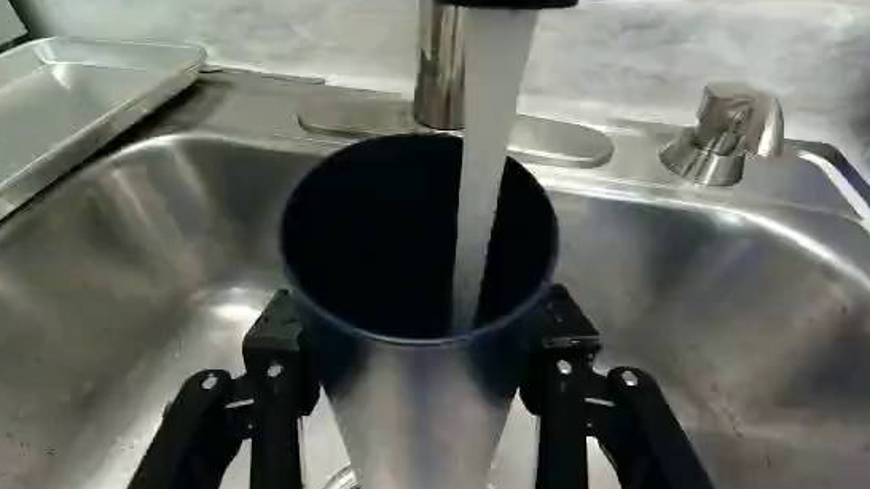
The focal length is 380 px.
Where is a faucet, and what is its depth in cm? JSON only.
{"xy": [740, 120], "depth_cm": 23.6}
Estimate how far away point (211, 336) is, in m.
0.393
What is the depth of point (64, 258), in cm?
27.9
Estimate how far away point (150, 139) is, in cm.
31.3
